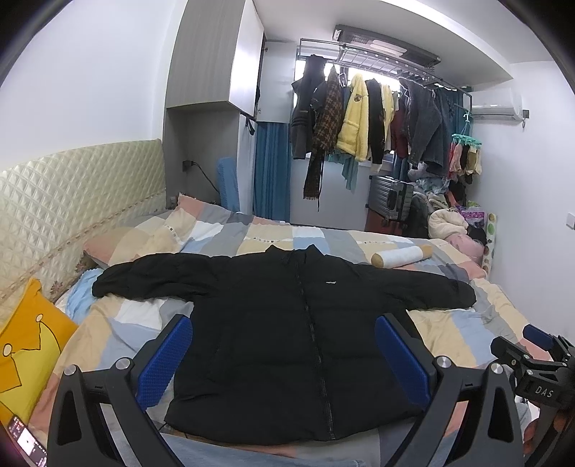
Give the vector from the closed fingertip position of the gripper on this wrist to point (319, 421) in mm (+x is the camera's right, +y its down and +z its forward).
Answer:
(58, 241, 147)

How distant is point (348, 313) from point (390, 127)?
73.03 inches

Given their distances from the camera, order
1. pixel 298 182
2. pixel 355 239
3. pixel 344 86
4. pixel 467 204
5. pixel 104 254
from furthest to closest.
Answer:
pixel 298 182 → pixel 467 204 → pixel 344 86 → pixel 355 239 → pixel 104 254

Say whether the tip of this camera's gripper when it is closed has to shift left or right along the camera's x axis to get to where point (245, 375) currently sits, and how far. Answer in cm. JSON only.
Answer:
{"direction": "left", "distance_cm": 7.2}

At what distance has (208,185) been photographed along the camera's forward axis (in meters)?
1.689

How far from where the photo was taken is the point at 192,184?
1692mm

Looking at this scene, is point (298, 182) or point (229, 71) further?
point (298, 182)

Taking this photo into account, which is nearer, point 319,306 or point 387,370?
point 387,370

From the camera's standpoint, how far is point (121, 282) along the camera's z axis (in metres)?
0.557

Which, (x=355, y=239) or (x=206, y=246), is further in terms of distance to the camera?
(x=355, y=239)

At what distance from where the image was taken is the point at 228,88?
3.527 feet

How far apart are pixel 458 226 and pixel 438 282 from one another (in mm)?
1495

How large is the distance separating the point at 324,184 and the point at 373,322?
2243mm

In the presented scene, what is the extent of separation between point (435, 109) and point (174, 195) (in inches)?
88.26

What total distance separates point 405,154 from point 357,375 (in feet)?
6.549

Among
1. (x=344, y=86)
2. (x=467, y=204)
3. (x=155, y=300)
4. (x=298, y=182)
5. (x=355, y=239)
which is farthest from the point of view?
(x=298, y=182)

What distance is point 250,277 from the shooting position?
696mm

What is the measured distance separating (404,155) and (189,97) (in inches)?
72.26

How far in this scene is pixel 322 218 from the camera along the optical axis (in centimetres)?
271.7

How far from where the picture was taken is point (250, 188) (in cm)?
226.2

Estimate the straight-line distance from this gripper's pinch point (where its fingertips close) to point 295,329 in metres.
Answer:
0.390

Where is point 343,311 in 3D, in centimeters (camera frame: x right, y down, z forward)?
(15.8, 16.1, 56.3)

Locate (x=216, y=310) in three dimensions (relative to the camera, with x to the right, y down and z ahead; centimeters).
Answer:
(-17.3, 15.5, 54.2)

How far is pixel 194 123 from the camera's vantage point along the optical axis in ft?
4.803

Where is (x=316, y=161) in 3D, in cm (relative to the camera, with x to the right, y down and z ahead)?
(25.4, -70.2, 163.9)

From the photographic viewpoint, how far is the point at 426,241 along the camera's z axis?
123.3 centimetres

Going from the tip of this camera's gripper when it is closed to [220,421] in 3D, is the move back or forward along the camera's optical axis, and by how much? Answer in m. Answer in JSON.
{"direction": "forward", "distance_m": 0.138}
